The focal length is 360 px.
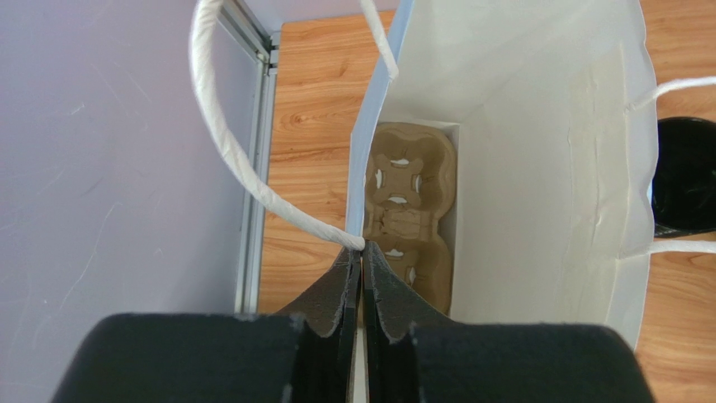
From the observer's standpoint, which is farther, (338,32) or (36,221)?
(338,32)

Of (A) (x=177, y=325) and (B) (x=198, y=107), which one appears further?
(B) (x=198, y=107)

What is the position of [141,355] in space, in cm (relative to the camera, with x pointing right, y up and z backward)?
(-1.9, -1.3, -3.1)

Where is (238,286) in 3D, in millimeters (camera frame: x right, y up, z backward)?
(-168, -110, -486)

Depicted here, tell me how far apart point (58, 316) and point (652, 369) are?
53.4cm

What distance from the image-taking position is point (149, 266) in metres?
0.365

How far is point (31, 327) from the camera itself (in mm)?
263

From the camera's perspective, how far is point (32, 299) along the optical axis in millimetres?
264

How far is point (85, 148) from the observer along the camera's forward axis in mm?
301

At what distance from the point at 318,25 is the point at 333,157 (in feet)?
0.655

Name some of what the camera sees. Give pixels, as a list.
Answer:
- brown cardboard cup carrier (409, 210)
- twisted paper handle (222, 126)

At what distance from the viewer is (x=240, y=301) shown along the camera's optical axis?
47.9 cm

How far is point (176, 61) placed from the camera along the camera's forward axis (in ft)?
1.318

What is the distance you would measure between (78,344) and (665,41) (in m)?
0.661

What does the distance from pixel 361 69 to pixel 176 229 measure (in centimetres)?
30.5

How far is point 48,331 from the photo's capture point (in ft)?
0.900

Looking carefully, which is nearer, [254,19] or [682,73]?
[682,73]

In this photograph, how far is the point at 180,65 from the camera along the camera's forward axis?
1.337 ft
